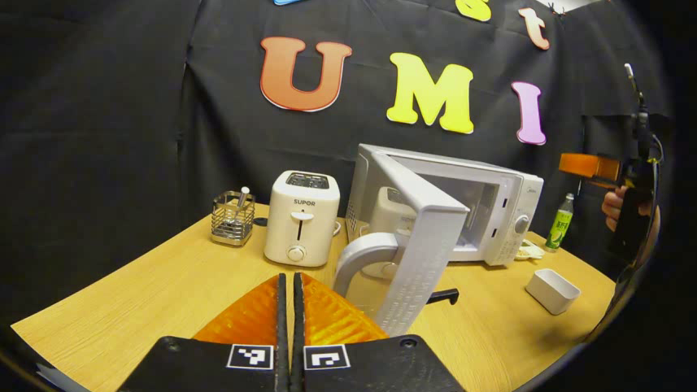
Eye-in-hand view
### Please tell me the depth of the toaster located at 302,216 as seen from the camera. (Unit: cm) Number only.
42.2

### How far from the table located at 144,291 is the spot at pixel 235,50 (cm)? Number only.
84.7

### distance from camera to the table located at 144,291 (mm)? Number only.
251

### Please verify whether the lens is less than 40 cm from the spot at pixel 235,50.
no

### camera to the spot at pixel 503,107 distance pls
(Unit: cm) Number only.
83.7

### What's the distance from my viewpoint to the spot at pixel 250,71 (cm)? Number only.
72.4

